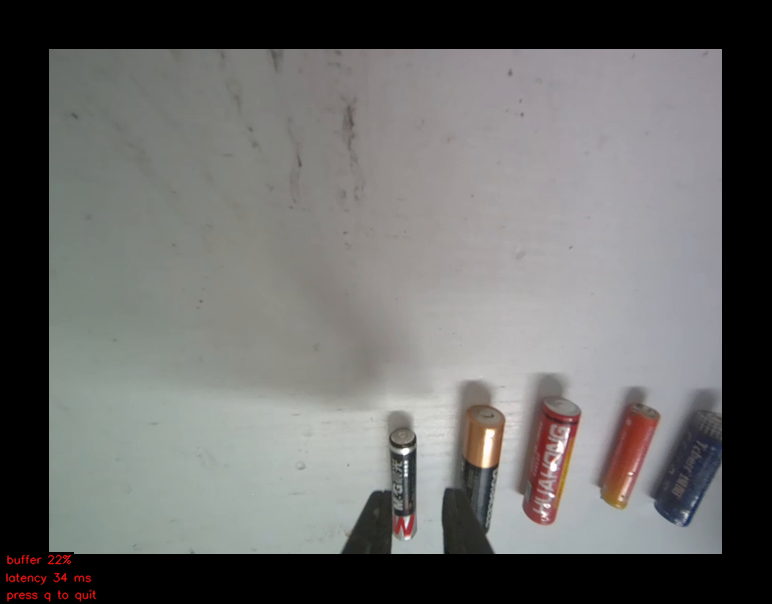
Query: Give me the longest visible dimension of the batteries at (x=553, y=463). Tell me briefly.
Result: Roughly 1.9 inches at its longest.
